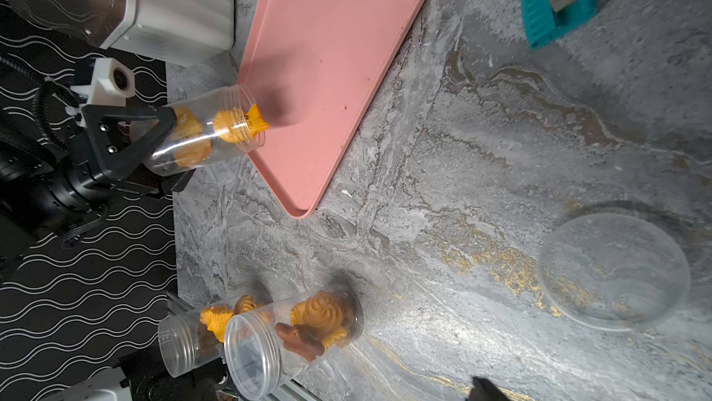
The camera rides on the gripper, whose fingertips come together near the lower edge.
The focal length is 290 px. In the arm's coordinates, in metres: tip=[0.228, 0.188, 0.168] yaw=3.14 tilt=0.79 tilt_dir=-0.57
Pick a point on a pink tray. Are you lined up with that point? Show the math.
Pink tray: at (326, 37)
Where the gripper would land if lowered vertically: (485, 295)
Error right in the image ≈ -0.158 m
Error up in the image ≈ 0.228 m
Image right, in the arm's axes = (cos(yaw), sin(yaw)) = (cos(3.14), sin(3.14)) = (-1.000, 0.002)
Image up, in the arm's axes = (-sin(yaw), cos(yaw)) = (-0.002, -1.000)
Move = error right × image right + error up × image up = -0.158 × (-1.000, 0.002) + 0.228 × (-0.002, -1.000) = (0.158, -0.228) m
Goal = tip + move = (0.228, 0.188) + (0.158, -0.228) = (0.386, -0.040) m
Distance to move = √(0.158² + (-0.228)²) = 0.277 m
Lined up (within 0.02 m)? 0.277 ≥ 0.02, so no
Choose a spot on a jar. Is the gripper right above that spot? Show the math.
Jar: at (287, 335)
Where the gripper would land if lowered vertically: (485, 295)
Error right in the image ≈ -0.132 m
Error up in the image ≈ -0.037 m
Image right, in the arm's axes = (cos(yaw), sin(yaw)) = (cos(3.14), sin(3.14)) = (-1.000, 0.002)
Image up, in the arm's axes = (-sin(yaw), cos(yaw)) = (-0.002, -1.000)
Move = error right × image right + error up × image up = -0.132 × (-1.000, 0.002) + (-0.037) × (-0.002, -1.000) = (0.132, 0.037) m
Goal = tip + move = (0.228, 0.188) + (0.132, 0.037) = (0.360, 0.225) m
Distance to move = √(0.132² + 0.037²) = 0.137 m
Lined up (within 0.02 m)? 0.137 ≥ 0.02, so no
